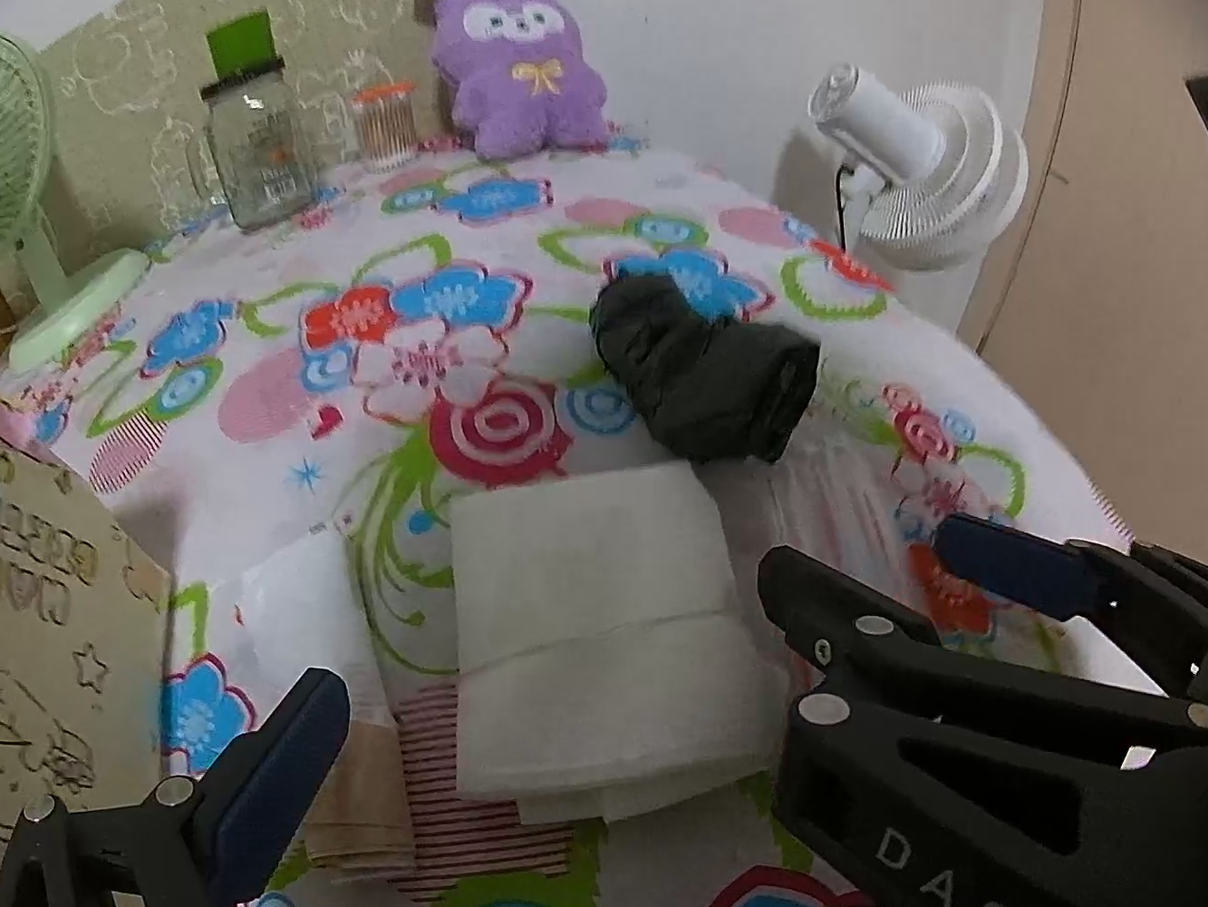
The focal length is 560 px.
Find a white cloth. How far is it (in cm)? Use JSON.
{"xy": [614, 677], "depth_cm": 11.5}
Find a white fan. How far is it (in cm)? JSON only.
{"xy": [937, 166], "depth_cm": 44.6}
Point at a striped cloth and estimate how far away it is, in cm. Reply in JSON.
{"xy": [464, 837], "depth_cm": 11.5}
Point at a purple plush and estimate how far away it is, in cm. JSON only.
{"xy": [509, 47], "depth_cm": 33.6}
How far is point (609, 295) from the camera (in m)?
0.203
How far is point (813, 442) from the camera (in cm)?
18.4
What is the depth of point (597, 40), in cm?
43.3
